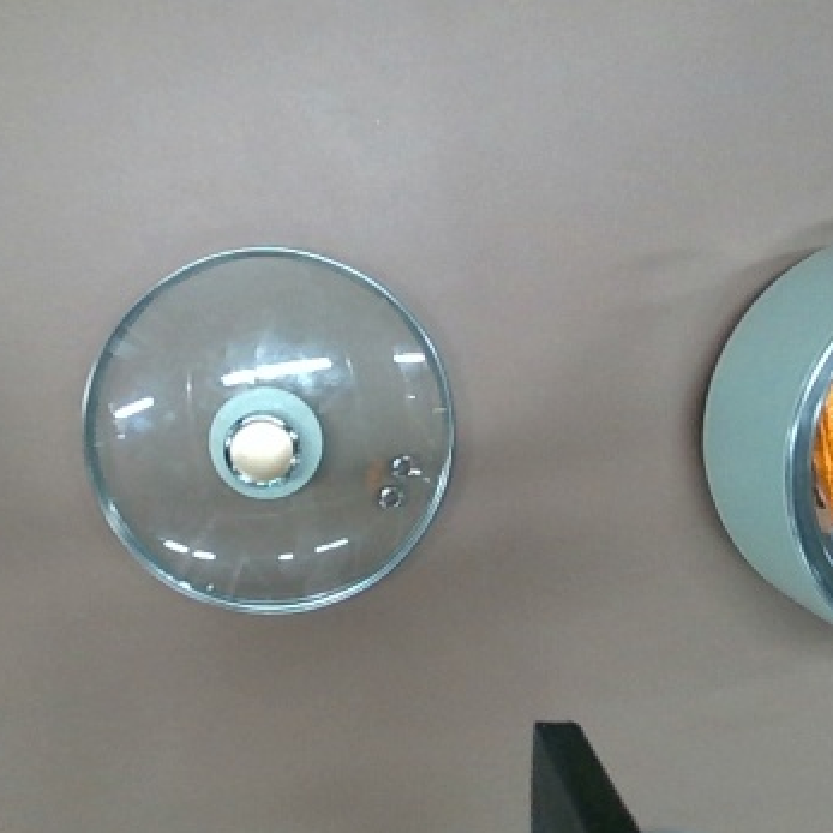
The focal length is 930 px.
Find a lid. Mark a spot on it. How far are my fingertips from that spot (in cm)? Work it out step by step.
Where the fingertips would meet: pixel (261, 744), depth ≈ 16.4 cm
Lid: pixel (267, 406), depth ≈ 57.8 cm
Forward = object depth - fingertip depth = 57.8 - 16.4 = 41.4 cm
Right of the fingertips ≈ -2.2 cm
Down from the fingertips ≈ -5.3 cm
Total distance = √(forward² + right² + down²) = √(41.4² + (-2.2)² + (-5.3)²) = 41.8 cm
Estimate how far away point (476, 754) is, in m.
0.627
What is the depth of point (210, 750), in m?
0.633
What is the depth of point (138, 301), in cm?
59.8
